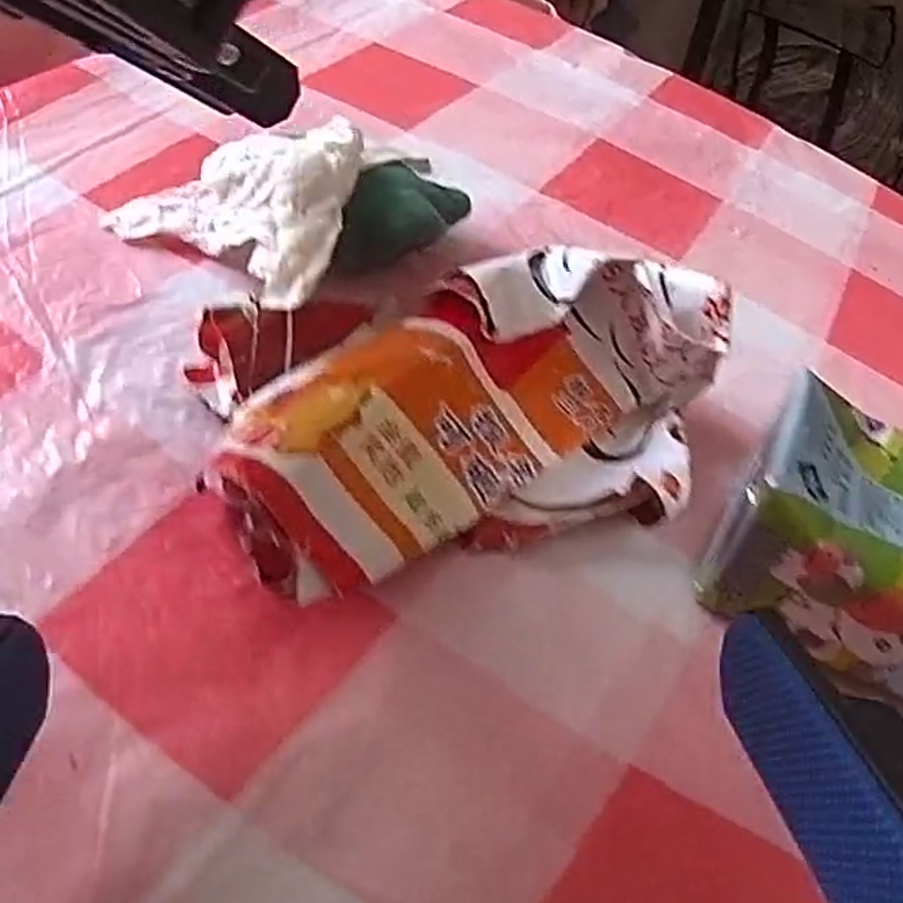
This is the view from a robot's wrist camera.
estimated width of the crushed wrapper at (507,414) - 65 mm
